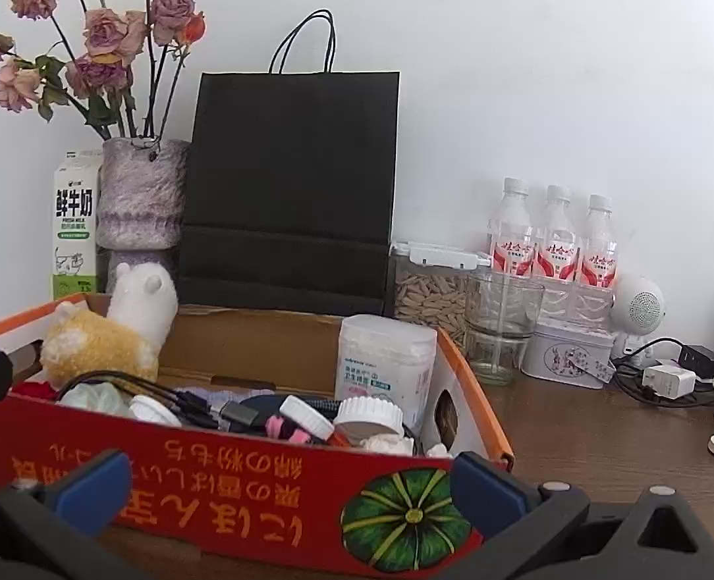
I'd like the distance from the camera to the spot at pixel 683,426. 16.4 inches
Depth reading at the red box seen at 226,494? 7.5 inches
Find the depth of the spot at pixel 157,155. 21.9 inches
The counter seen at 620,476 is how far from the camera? 12.4 inches
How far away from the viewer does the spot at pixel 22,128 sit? 27.1 inches
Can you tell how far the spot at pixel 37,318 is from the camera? 12.8 inches
